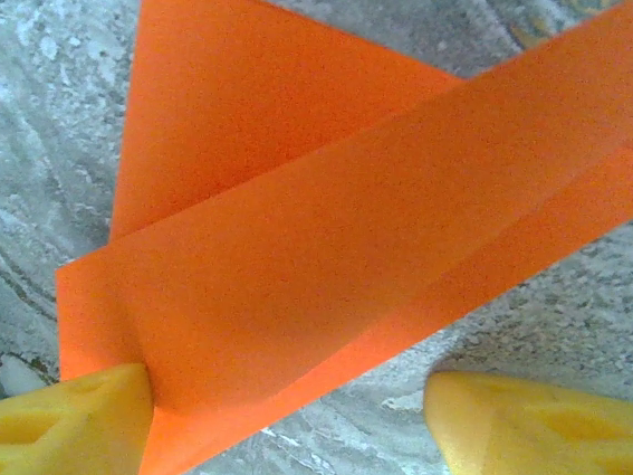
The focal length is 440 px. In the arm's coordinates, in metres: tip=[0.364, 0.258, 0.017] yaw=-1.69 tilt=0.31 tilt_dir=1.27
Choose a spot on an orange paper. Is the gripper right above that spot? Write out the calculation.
Orange paper: at (327, 197)
Going straight down, the gripper lands at: (300, 380)
Offset right in the picture ~ 0.008 m
Offset up in the picture ~ 0.045 m
Picture right, in the arm's axes = (cos(yaw), sin(yaw)) = (cos(-1.69), sin(-1.69)) = (-0.119, -0.993)
Picture up, in the arm's axes = (-sin(yaw), cos(yaw)) = (0.993, -0.119)
Move = offset right * picture right + offset up * picture up = 0.008 * (-0.119, -0.993) + 0.045 * (0.993, -0.119) = (0.044, -0.013) m
Goal = tip + move = (0.364, 0.258) + (0.044, -0.013) = (0.408, 0.245) m
Length of the move = sqrt(0.044**2 + (-0.013)**2) = 0.046 m
Lined up (within 0.02 m)? 0.046 >= 0.02, so no
